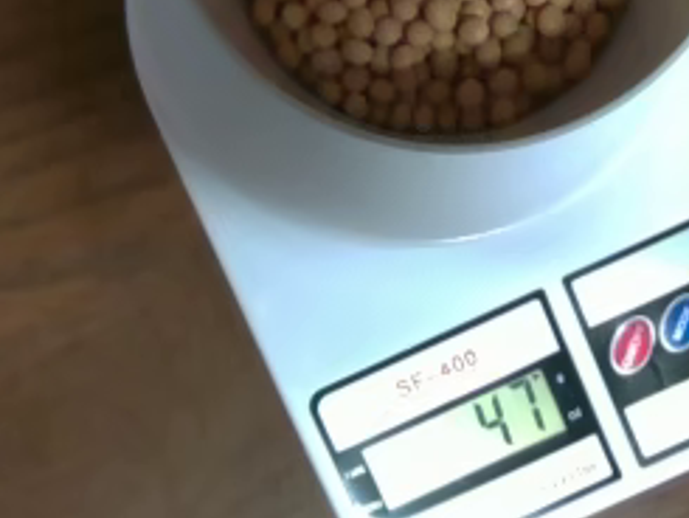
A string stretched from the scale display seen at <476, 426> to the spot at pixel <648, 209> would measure seven centimetres.
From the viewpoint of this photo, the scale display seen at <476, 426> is twenty-four centimetres away.
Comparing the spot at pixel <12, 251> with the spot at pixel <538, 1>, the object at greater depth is the spot at pixel <12, 251>.
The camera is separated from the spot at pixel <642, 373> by twenty-four centimetres.
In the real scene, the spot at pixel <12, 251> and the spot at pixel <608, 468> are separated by eighteen centimetres, point to point.
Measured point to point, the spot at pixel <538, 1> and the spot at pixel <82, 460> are seventeen centimetres apart.
